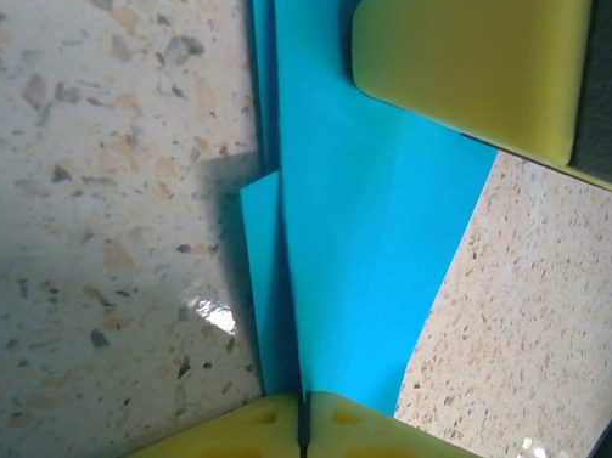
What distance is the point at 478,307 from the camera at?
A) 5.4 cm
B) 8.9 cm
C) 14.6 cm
C)
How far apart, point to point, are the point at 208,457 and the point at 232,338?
2.0 cm.
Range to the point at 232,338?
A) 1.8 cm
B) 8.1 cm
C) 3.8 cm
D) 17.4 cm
B)
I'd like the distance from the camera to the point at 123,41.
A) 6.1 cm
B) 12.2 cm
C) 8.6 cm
A)
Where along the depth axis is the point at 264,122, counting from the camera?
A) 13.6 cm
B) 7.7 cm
B)
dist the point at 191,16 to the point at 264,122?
1.9 cm.
